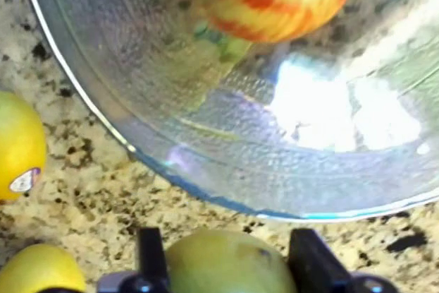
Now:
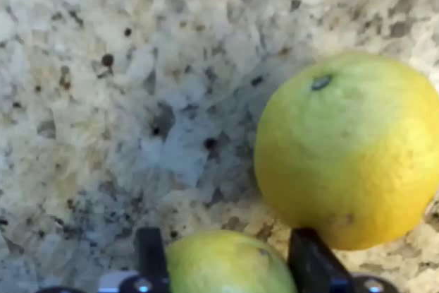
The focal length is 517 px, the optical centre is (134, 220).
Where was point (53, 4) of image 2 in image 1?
out of view
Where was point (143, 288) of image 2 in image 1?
on the gripper
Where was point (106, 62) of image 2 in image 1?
out of view
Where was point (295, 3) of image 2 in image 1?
[5, 57]
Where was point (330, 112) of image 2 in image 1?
out of view
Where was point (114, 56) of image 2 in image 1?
out of view
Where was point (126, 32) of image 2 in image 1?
out of view
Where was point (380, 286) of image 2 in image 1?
on the gripper
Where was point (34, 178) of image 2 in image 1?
out of view
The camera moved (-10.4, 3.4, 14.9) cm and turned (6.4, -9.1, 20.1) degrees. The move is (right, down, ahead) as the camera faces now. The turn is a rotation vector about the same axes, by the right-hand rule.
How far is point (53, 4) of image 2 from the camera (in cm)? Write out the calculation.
Match in image 1: out of view, so can't triangulate
Depth by eye ≈ 16.4 cm
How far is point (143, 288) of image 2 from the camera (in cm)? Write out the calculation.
Match in image 1: it moves with the camera, so can't triangulate
Depth by eye ≈ 12.5 cm
